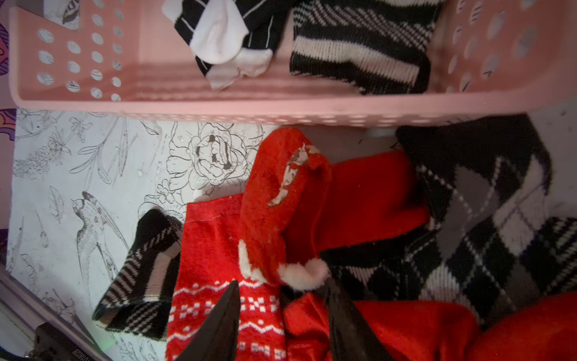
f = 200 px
1. From the viewpoint of someone facing the lens, which side is the argyle sock at pixel [487, 200] on when compared to the striped sock at pixel [140, 275], left or right?
Left
2. With image rows numbered from the top starting at zero, is the row number of the striped sock at pixel [140, 275] smaller than that of the argyle sock at pixel [487, 200]?
No
3. Suppose a depth-based mist overlay is applied to the picture. Which of the argyle sock at pixel [487, 200] or the striped sock at pixel [140, 275] would be hidden less by the mist?
The argyle sock
4. If the photo is revealed on screen with an upward wipe, which of the white bobble or the argyle sock at pixel [487, 200] shows up first?
The white bobble
5. If you were aiming the camera, would you swing it left or right to put the striped sock at pixel [140, 275] dead centre?
Left
6. If the white bobble rolls and bumps the argyle sock at pixel [487, 200], does the argyle sock at pixel [487, 200] get pushed right or left as the camera sees it?
Right
